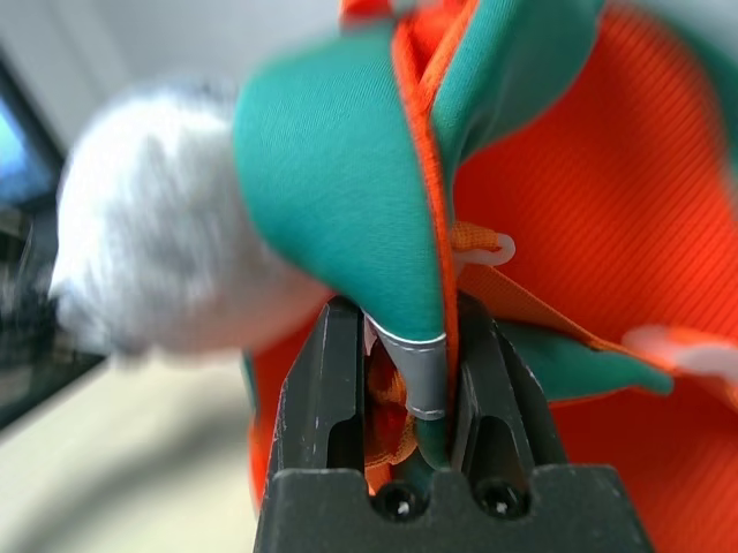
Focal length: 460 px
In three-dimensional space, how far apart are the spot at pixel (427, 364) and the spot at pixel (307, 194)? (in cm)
Roughly 4.5 cm.
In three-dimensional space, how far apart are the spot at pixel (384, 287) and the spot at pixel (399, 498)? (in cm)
Roughly 4.3 cm.
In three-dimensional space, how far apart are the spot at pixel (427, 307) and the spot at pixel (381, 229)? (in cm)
Roughly 1.9 cm.
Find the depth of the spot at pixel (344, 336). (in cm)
Roughly 9.8 cm.
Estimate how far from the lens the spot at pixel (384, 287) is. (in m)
Roughly 0.096 m.
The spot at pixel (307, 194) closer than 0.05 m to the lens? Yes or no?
No.
